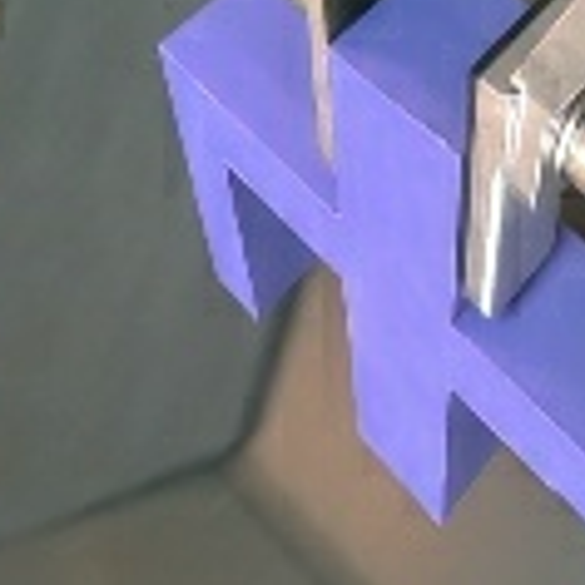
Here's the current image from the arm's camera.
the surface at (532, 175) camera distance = 11.0 centimetres
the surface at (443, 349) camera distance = 15.0 centimetres
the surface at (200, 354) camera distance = 53.1 centimetres
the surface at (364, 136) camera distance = 14.0 centimetres
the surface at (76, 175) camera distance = 49.5 centimetres
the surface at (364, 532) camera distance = 49.6 centimetres
